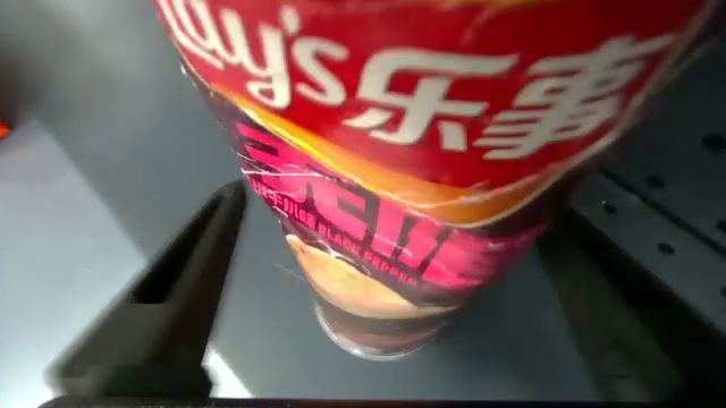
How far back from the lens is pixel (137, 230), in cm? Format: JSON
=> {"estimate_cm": 23.6}
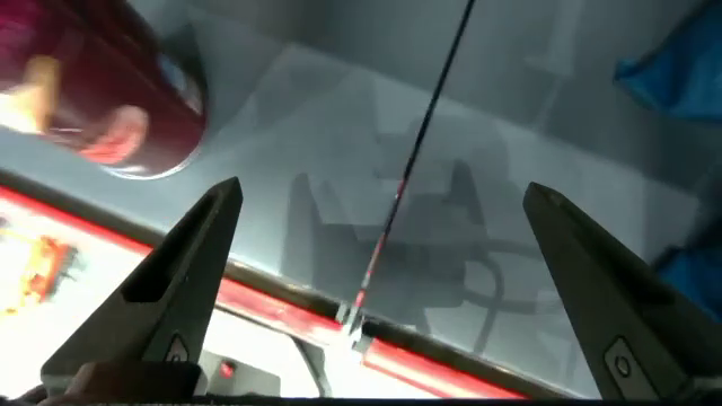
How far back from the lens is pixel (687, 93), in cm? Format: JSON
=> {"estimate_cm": 20.4}
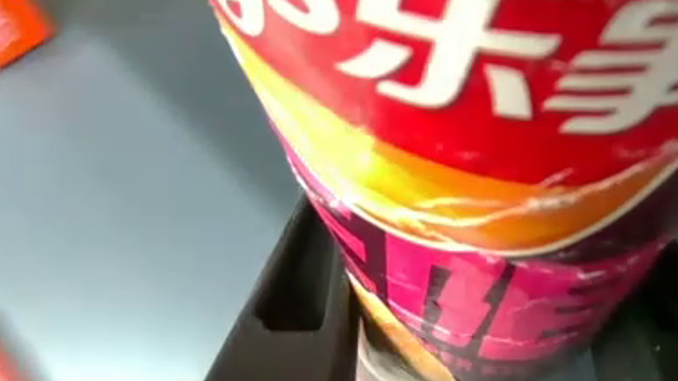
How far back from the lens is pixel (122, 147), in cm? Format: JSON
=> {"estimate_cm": 34.8}
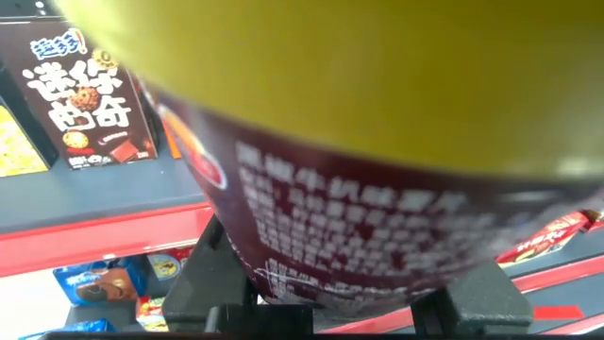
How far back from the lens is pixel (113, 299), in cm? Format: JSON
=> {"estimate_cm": 60.0}
